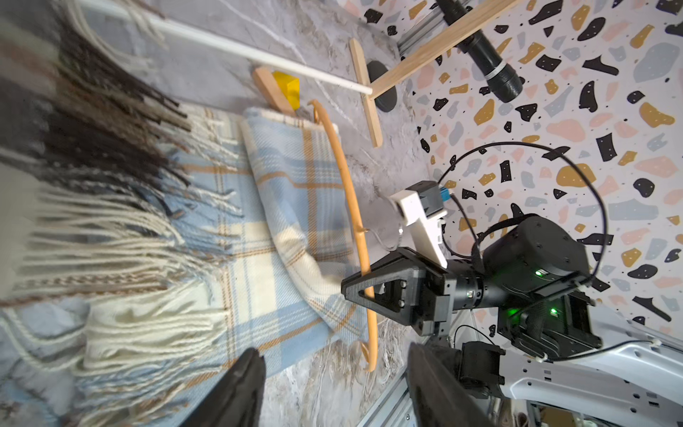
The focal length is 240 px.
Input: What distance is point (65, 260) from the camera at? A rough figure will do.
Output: The depth is 0.16 meters.
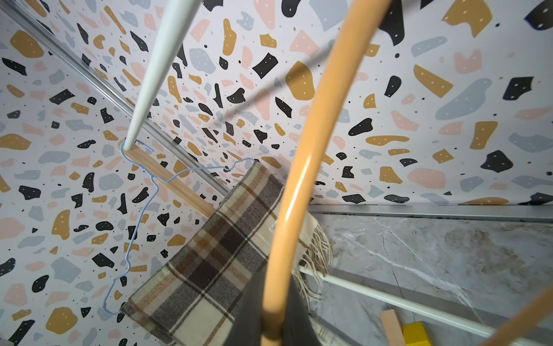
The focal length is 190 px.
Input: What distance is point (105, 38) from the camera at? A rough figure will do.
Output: The depth is 0.47 meters.
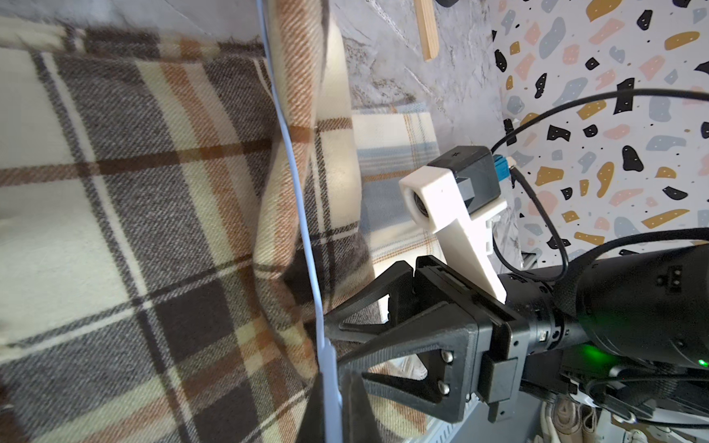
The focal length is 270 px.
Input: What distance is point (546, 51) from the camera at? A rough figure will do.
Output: The depth is 0.57 meters.
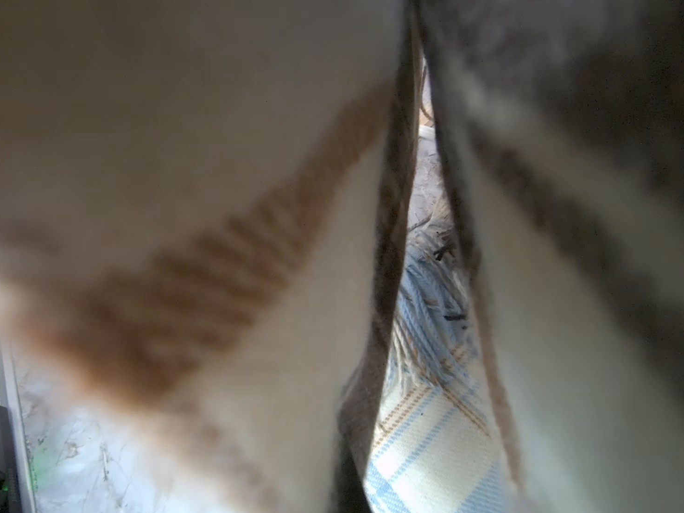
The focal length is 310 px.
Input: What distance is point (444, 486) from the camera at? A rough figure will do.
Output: The depth is 0.21 meters.
